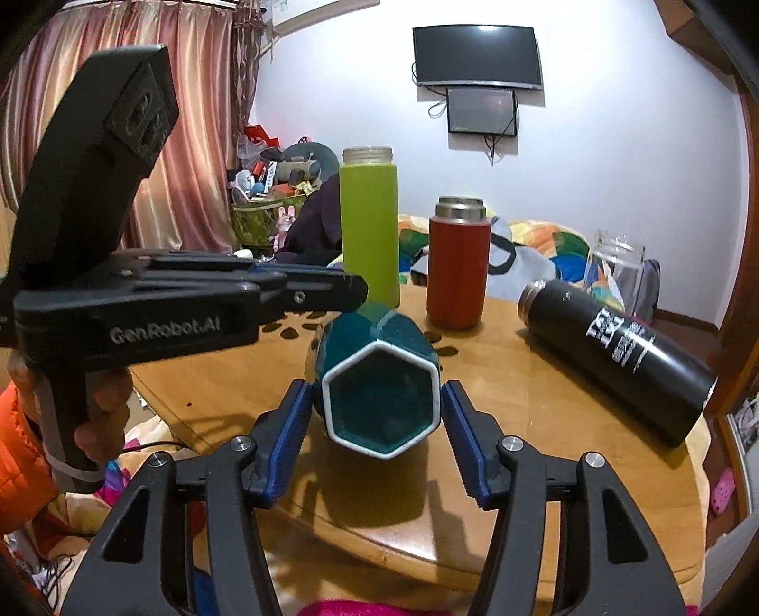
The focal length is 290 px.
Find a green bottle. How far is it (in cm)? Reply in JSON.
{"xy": [367, 174], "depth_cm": 26.7}
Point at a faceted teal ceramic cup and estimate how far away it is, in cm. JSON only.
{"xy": [375, 373], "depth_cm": 10.2}
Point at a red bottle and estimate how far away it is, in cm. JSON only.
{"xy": [459, 227], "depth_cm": 24.6}
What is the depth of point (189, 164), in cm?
140.3
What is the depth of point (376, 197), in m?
0.279
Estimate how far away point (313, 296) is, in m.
0.126
